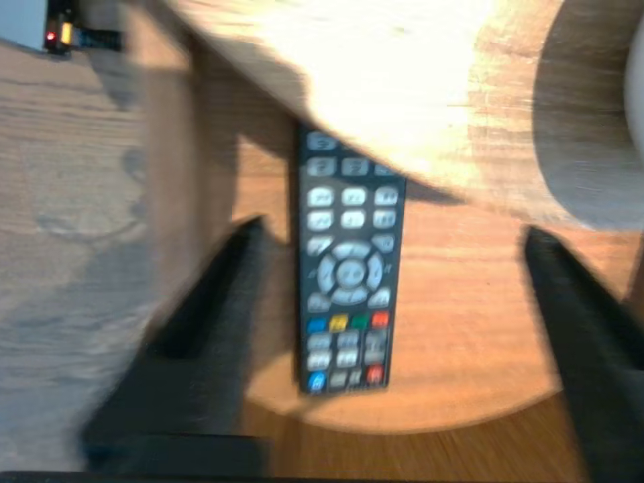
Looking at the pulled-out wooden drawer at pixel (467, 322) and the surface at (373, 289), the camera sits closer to the surface at (373, 289).
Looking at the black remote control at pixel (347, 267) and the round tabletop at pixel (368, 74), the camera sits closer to the round tabletop.
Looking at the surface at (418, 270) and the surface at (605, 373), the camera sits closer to the surface at (605, 373).
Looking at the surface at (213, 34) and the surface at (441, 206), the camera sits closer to the surface at (213, 34).
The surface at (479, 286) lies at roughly 234 mm from the camera.
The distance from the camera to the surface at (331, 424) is 249 mm.
